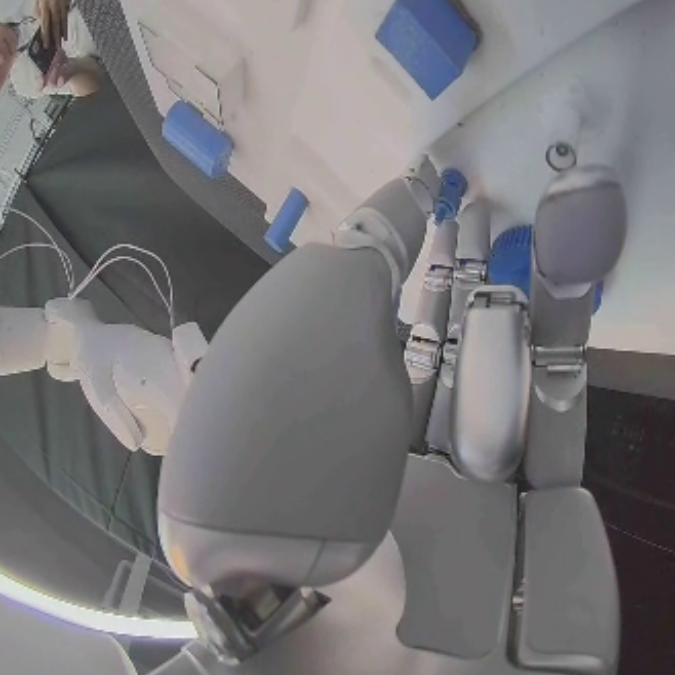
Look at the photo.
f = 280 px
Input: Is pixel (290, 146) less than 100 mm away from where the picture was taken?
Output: no
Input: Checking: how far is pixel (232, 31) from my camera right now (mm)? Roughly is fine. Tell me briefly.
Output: 102 mm from the camera.
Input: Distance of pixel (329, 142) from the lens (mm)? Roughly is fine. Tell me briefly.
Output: Around 132 mm.
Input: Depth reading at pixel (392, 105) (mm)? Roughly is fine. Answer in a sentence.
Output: It's about 88 mm away.
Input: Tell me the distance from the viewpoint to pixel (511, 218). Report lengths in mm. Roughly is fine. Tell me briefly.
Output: 94 mm.
